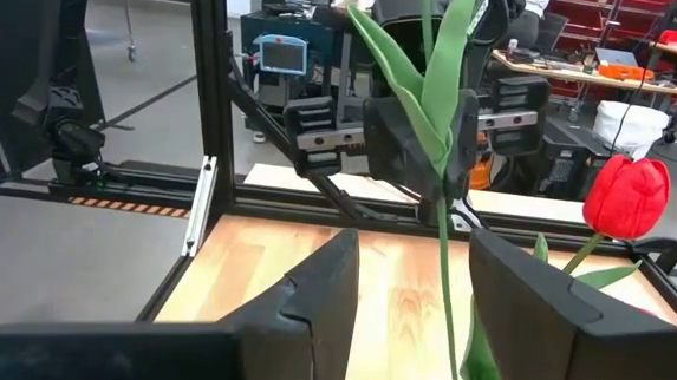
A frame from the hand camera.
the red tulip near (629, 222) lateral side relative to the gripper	right
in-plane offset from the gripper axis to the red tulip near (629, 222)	right 125 mm; down 40 mm
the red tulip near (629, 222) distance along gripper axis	89 mm
